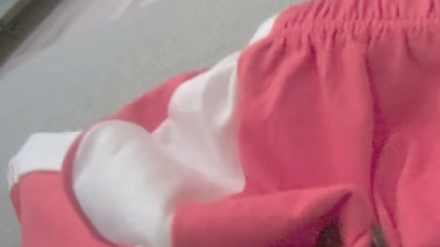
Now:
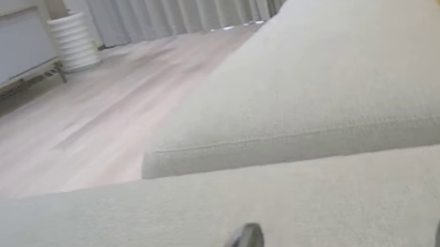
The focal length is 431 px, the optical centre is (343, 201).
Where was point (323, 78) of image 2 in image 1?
out of view
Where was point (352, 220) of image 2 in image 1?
out of view
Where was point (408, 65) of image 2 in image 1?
out of view
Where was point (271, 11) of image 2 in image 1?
out of view
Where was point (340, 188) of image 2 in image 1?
out of view
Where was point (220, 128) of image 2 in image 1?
out of view
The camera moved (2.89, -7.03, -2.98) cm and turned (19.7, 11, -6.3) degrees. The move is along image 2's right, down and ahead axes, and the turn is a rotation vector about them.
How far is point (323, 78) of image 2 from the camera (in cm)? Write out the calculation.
Same point in image 1: out of view, so can't triangulate
Depth by eye ≈ 67.1 cm
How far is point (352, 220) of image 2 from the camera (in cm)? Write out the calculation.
Same point in image 1: out of view, so can't triangulate
Depth by eye ≈ 30.9 cm
